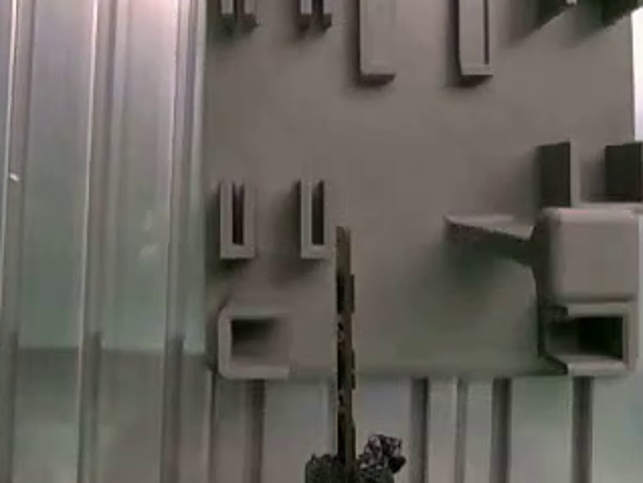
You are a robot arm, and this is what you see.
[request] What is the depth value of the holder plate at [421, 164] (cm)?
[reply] 38.4 centimeters
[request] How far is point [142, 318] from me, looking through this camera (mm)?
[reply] 388 millimeters
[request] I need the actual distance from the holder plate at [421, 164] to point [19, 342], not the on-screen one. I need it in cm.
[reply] 21.0 centimeters
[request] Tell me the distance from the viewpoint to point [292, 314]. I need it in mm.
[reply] 386 millimeters
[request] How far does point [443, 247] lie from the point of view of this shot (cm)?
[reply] 38.7 centimeters
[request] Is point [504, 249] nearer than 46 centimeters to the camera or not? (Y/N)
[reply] Y
